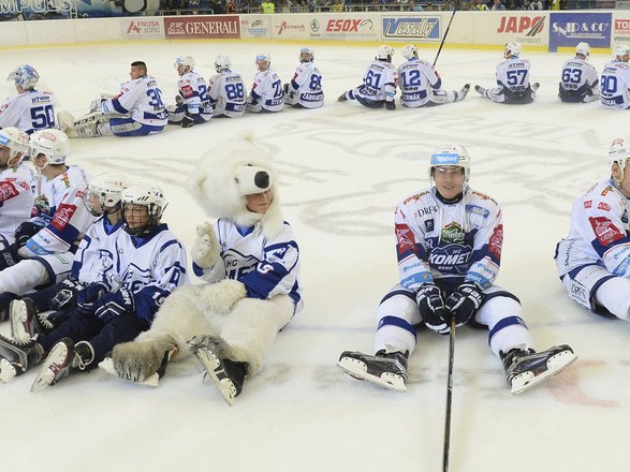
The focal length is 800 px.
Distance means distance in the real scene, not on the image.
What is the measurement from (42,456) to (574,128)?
10013 mm

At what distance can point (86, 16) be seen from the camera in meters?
35.2

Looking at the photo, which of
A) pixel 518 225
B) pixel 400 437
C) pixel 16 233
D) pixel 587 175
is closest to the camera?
pixel 400 437

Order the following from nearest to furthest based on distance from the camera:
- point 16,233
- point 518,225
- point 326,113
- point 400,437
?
point 400,437 → point 16,233 → point 518,225 → point 326,113

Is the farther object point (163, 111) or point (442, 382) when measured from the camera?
point (163, 111)

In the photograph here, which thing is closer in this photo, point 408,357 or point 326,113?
point 408,357

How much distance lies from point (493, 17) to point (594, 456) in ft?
75.5

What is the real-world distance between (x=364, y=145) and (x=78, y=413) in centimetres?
777

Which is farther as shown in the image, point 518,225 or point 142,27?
point 142,27

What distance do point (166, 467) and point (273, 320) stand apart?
1179 mm

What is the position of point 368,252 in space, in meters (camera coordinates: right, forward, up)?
(0.47, 6.89, -0.14)

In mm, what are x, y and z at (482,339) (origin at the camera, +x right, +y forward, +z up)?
(1057, 4984, -655)

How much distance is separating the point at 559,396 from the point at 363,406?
1.06 m

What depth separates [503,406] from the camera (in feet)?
13.6

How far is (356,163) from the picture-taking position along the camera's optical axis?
1043 cm

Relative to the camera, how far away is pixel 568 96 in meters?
14.3

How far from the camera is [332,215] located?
26.6ft

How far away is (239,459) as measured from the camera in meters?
3.85

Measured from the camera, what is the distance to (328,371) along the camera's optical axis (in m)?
4.73

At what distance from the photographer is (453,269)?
5.05m

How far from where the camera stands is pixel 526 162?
9.97m

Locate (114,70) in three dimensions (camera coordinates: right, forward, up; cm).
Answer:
(-552, 2277, 460)

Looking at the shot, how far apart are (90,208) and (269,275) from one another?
4.18ft
